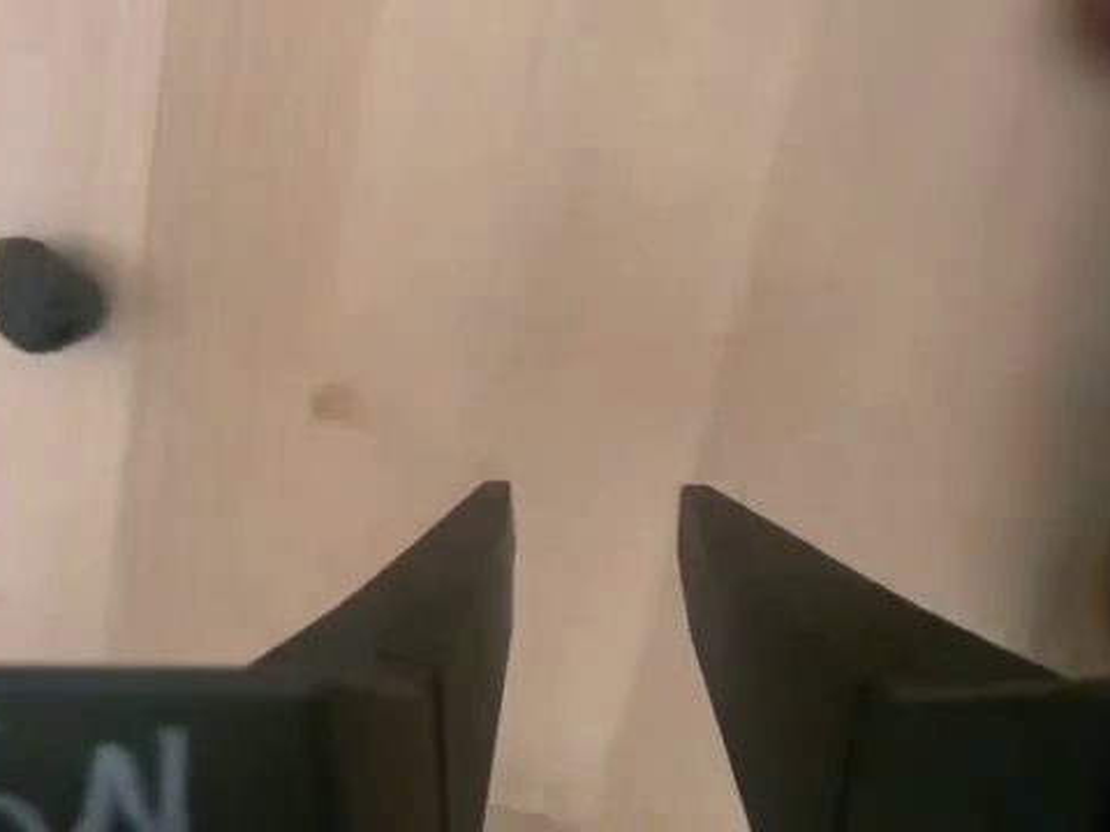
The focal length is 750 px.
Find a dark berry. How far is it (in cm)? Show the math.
Position in the image: (40, 294)
Edge pixels: (1, 331), (71, 261)
Apparent size = √((71 − 1)² + (331 − 261)²) = 99 px
Real size ≈ 2.2 cm
Distance from the camera = focal length × real size / apparent size = 750 × 2.2 / 99 = 16.7 cm
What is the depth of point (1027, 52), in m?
0.16
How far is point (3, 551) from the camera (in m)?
0.20
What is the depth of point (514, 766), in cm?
20.6
